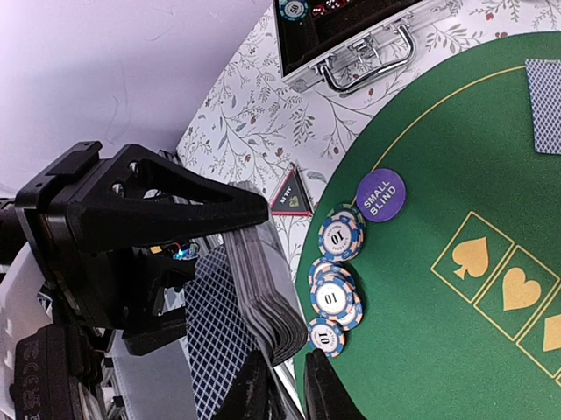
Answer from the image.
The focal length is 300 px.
The scene depth at the black triangle marker at (291, 195) is 318 millimeters.
The camera is separated from pixel (456, 131) by 212 millimeters.
The scene depth at the open metal case at (351, 45) is 269 millimeters.
In camera coordinates, the round green mat at (456, 157) has a depth of 210 millimeters.
Of the pair pixel (407, 384) and pixel (316, 292), the one farther out is pixel (316, 292).
The purple small-blind disc at (381, 195) has a depth from the camera of 246 millimeters.
